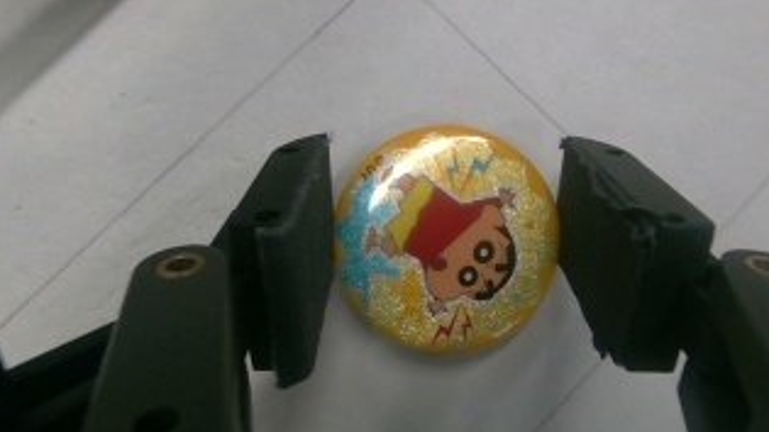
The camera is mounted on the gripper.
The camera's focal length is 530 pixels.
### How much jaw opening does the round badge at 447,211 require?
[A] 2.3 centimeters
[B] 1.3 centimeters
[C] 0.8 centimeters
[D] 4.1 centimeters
[D] 4.1 centimeters

